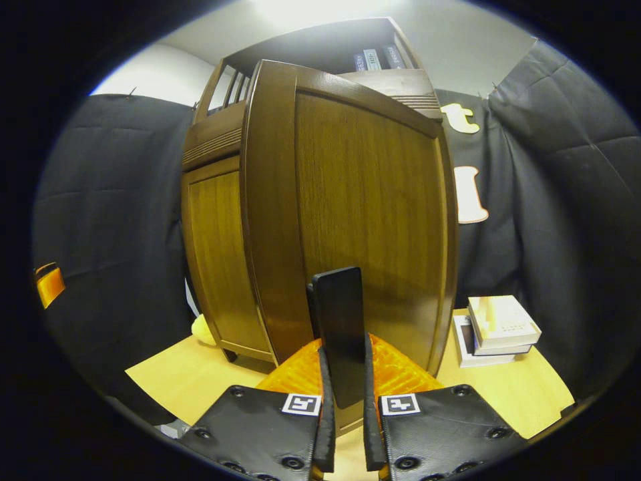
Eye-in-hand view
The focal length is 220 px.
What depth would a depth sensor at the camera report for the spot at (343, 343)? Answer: 11.1 centimetres
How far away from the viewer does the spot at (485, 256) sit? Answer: 87.0 centimetres
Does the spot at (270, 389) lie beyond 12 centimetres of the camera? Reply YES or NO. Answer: NO
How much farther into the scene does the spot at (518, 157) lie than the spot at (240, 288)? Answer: 22.9 centimetres
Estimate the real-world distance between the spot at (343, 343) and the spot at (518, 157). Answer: 122.6 centimetres
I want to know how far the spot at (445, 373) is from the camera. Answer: 38.8 centimetres
